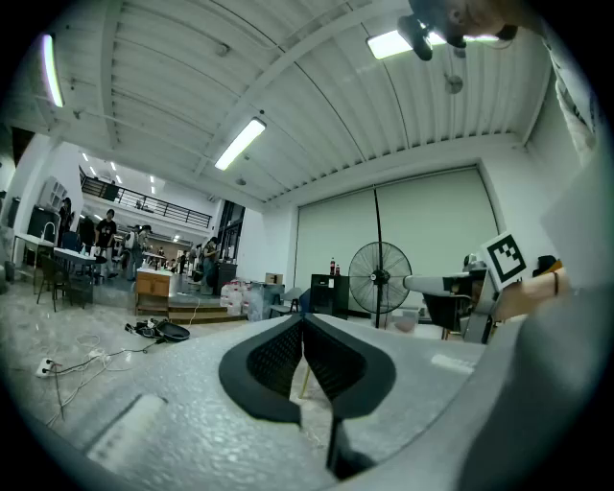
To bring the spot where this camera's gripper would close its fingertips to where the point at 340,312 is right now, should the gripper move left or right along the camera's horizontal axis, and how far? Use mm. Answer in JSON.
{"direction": "right", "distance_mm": 454}

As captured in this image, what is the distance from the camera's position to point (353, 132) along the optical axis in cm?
166.2

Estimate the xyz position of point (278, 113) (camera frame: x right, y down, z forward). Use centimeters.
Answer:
(-30.3, -163.8, 144.3)

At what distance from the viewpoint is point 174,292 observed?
2.548 metres

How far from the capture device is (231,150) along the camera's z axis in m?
1.660

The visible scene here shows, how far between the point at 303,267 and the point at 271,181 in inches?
77.41

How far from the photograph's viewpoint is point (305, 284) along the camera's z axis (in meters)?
2.879

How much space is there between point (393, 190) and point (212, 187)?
362.9 cm

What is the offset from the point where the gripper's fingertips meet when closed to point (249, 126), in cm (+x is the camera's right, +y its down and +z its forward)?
(-60.1, -137.9, 119.9)

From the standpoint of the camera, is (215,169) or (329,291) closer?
(329,291)

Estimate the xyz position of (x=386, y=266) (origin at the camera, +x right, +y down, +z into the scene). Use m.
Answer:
(0.923, 0.245, 1.473)

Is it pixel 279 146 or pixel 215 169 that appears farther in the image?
pixel 215 169

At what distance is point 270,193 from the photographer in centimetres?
344.9

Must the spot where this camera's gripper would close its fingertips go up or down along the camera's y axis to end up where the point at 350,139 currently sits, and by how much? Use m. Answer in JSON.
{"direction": "up", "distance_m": 1.553}

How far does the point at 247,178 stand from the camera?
9.408ft

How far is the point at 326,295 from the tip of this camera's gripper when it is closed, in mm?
1716

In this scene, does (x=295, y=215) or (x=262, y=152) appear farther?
(x=295, y=215)

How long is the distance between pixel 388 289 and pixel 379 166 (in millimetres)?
1867

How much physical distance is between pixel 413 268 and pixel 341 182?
183.6cm

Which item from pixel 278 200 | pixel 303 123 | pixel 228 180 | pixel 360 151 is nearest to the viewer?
pixel 303 123

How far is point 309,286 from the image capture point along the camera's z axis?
281.3 cm

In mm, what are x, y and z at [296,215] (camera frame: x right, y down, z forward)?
(-143, -680, 3374)

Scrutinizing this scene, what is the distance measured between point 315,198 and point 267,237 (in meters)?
1.578

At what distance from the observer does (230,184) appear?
306.9 cm

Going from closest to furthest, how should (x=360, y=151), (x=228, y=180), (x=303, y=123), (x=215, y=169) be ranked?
(x=303, y=123) → (x=360, y=151) → (x=215, y=169) → (x=228, y=180)

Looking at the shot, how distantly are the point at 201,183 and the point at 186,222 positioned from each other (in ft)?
10.692

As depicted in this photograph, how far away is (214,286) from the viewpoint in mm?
3268
